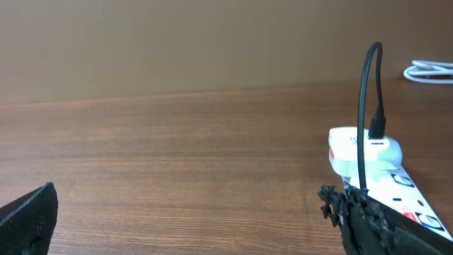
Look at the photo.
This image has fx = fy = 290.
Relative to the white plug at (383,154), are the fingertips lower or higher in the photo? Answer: lower
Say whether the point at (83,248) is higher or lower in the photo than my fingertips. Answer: lower
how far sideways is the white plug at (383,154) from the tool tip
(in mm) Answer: right: 196
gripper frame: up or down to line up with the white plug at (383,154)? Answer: down
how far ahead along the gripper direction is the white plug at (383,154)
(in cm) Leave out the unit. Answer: 18.6
